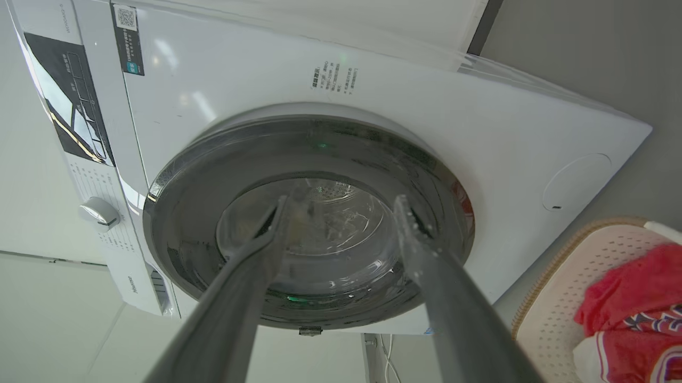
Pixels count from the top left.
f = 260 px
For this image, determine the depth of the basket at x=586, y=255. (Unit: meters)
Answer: Its depth is about 0.356 m.
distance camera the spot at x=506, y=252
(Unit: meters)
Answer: Roughly 0.508 m from the viewpoint.
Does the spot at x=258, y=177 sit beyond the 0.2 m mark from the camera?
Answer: yes
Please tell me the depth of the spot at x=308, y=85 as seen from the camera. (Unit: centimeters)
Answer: It's 29.6 cm away.
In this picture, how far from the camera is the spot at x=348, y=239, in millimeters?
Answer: About 533 mm.
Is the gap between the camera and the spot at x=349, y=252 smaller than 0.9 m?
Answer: yes
